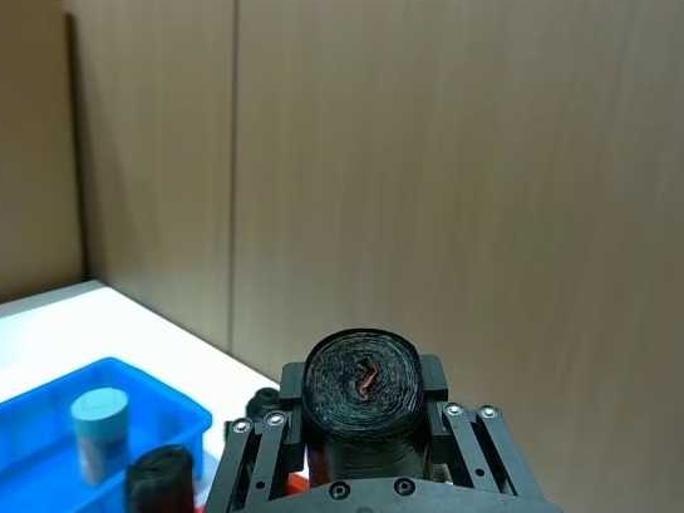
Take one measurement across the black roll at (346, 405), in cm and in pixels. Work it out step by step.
Physical size ≈ 3.3 cm
Opposite edges: (306, 409), (422, 400)
Apparent size = √((422 − 306)² + (409 − 400)²) = 116 px
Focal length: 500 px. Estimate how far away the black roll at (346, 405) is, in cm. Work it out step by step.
Depth = focal length × physical size ÷ apparent size = 500 × 3.3 ÷ 116 = 14.2 cm
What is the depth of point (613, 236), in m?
0.397
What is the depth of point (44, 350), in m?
0.702
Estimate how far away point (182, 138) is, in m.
0.709
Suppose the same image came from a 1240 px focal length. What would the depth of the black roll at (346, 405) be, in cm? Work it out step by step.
Depth = focal length × physical size ÷ apparent size = 1240 × 3.3 ÷ 116 = 35.3 cm
